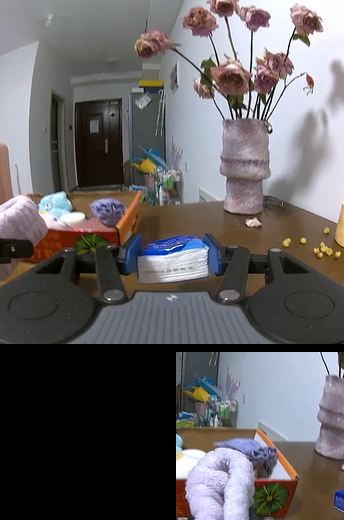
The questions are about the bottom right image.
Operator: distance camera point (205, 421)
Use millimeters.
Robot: Point (205, 421) sits about 2286mm away.
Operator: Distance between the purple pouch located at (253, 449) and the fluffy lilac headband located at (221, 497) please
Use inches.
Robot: Around 7.2in.
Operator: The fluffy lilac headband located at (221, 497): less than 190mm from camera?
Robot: Yes.
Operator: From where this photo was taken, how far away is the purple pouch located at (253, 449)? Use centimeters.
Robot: It's roughly 29.9cm from the lens.
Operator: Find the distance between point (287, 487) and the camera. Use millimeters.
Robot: 244mm.
